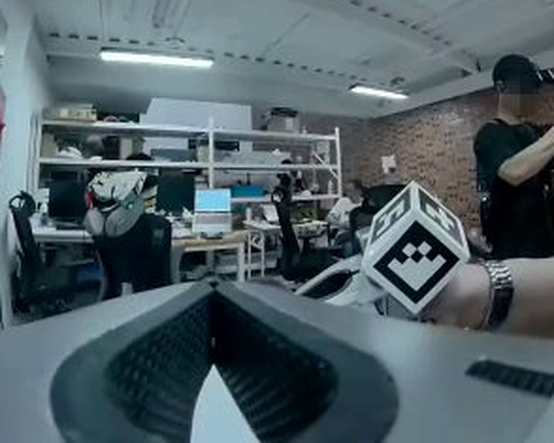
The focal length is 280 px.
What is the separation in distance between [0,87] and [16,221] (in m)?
1.37

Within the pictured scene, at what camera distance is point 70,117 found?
2.29m

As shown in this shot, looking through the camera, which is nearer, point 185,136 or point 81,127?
point 81,127

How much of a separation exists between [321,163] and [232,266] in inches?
78.25

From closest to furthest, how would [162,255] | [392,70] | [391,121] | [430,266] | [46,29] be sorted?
[430,266] → [162,255] → [46,29] → [392,70] → [391,121]

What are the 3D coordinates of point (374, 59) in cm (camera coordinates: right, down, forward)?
(146.0, -216.2, 357.5)

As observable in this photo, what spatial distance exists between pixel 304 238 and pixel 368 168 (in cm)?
276.8

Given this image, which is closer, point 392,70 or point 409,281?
point 409,281

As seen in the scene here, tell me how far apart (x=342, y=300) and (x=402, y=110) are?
16.853 feet

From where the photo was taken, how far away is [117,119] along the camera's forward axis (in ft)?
8.70

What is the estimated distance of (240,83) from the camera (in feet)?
11.89

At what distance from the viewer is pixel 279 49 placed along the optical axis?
125.35 inches

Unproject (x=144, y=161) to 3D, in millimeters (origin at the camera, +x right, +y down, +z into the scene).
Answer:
(-1455, -628, 2855)

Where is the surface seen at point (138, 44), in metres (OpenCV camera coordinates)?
(-1.594, -2.067, 2.637)

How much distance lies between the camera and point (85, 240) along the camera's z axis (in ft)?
7.13

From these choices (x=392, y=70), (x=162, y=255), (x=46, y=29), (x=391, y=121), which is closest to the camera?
(x=162, y=255)

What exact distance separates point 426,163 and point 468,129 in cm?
83.8

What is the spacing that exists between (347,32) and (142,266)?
315.9 centimetres

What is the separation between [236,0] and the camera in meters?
2.09

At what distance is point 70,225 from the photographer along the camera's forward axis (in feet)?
7.51

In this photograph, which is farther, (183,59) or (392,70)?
(392,70)

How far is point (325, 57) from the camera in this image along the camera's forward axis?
347.0 centimetres

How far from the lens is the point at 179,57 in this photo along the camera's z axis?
2.34m
